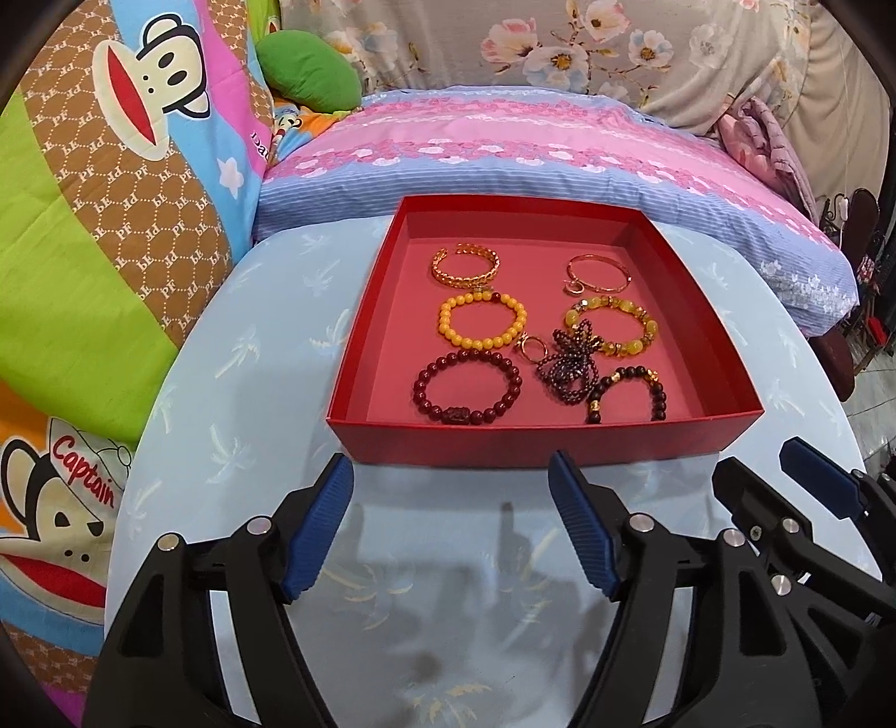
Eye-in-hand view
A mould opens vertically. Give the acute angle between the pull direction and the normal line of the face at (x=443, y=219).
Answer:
85°
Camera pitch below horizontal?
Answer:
51°
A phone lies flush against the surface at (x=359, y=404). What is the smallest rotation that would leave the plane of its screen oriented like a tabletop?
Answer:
86°
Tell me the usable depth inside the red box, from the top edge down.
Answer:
5 centimeters
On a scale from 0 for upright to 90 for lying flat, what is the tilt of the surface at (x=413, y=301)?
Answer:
89°
